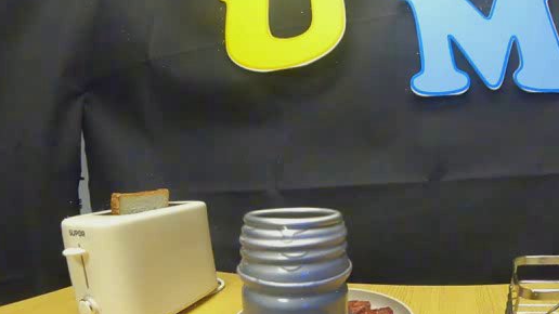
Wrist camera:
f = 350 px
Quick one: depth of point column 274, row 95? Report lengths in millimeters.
695 millimeters.
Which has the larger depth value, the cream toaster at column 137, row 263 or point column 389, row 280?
point column 389, row 280
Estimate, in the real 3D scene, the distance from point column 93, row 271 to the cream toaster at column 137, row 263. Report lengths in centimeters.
5.4 centimeters
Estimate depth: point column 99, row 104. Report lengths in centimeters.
Somewhere near 94.1 centimeters.
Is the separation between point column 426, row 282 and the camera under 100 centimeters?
yes
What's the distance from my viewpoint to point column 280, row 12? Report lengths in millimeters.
715 millimeters, roughly.
